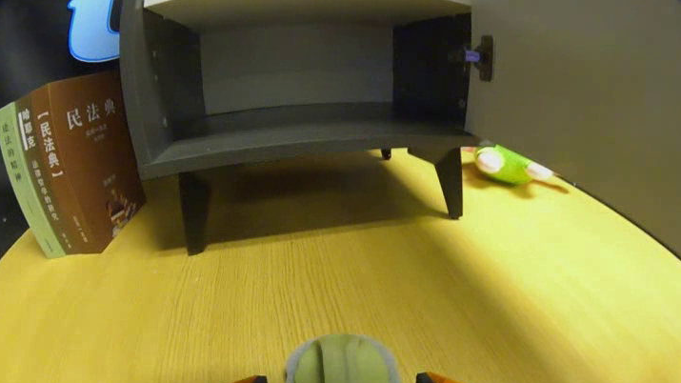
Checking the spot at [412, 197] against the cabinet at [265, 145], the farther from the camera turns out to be the spot at [412, 197].
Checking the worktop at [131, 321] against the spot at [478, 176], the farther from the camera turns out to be the spot at [478, 176].
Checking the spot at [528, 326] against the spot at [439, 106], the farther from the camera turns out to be the spot at [439, 106].
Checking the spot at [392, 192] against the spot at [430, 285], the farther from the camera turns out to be the spot at [392, 192].
